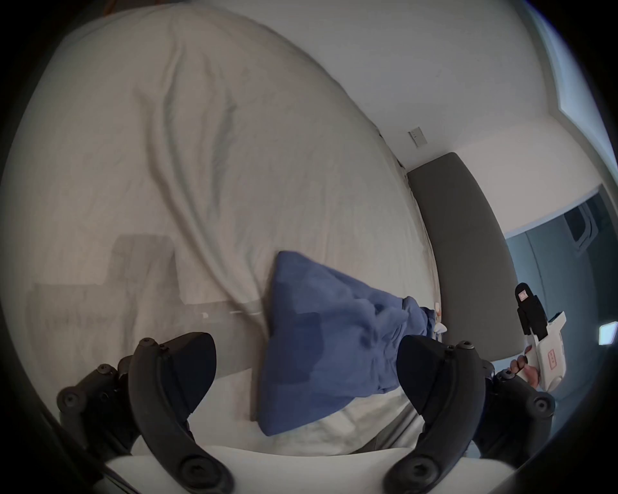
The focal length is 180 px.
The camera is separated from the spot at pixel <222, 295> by 0.123 m.
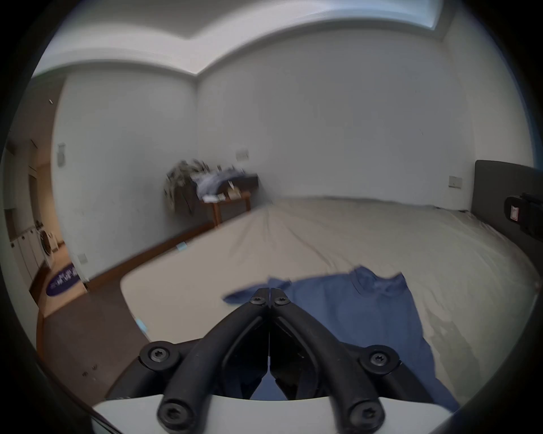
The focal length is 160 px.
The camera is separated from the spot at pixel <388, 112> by 0.924 m.
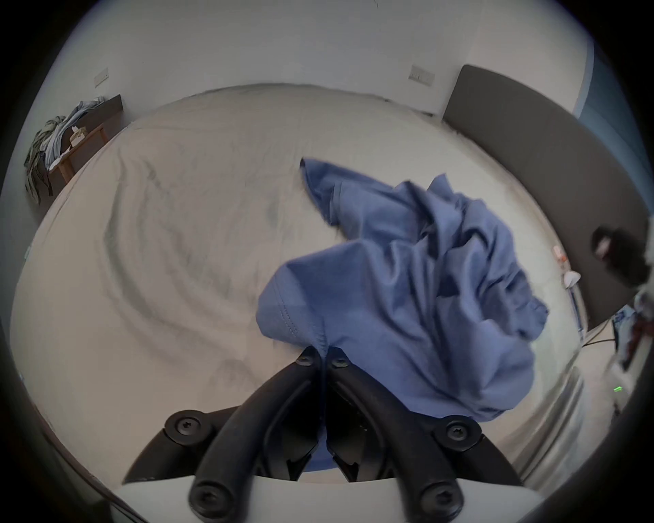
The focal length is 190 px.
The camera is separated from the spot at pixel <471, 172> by 0.434 m.
